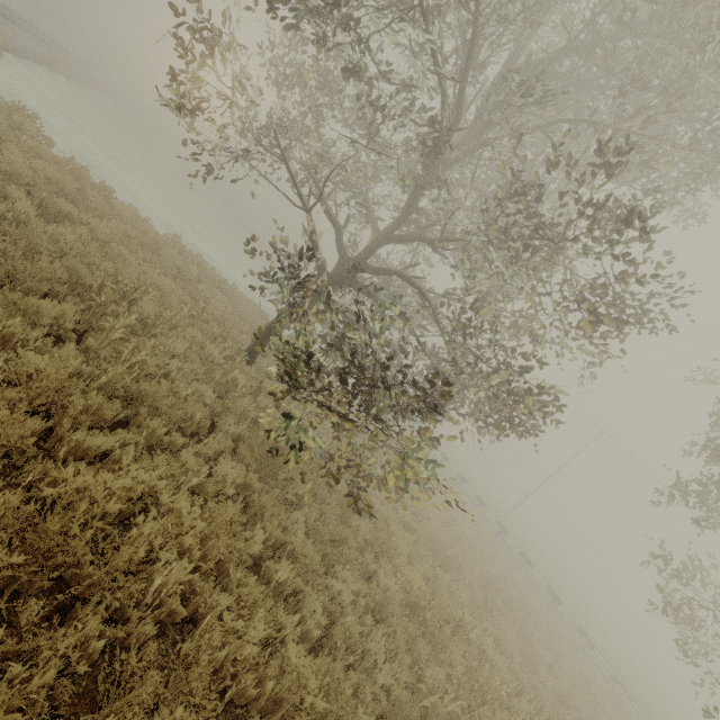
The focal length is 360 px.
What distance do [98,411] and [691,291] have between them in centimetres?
950

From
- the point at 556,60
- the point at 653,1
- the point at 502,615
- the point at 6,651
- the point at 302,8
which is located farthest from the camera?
the point at 502,615

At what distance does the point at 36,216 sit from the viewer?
7.41m

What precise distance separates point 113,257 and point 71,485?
6666 millimetres

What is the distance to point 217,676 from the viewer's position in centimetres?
348

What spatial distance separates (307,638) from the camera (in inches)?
182

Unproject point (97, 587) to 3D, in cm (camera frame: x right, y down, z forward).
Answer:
(-228, 198, 313)

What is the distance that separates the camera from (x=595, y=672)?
50.5 feet

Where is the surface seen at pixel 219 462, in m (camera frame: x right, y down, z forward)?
(-2.17, 1.60, 5.59)

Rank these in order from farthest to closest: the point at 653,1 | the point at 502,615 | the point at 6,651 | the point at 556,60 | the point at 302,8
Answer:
the point at 502,615, the point at 556,60, the point at 653,1, the point at 302,8, the point at 6,651

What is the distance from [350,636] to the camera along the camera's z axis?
5102mm

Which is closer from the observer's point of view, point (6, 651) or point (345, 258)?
point (6, 651)

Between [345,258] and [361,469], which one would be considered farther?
[345,258]

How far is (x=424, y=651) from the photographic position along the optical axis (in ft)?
20.1

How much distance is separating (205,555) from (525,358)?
5479mm

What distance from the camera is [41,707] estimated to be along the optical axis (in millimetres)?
2432

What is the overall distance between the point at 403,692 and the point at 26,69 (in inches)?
1232

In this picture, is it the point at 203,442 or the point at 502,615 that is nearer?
the point at 203,442

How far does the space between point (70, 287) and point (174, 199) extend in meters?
26.7

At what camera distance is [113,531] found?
3467 millimetres

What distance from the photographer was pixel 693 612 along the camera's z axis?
992cm

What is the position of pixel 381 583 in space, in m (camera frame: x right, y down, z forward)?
(0.40, 4.12, 6.64)

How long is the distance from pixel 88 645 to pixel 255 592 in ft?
5.36
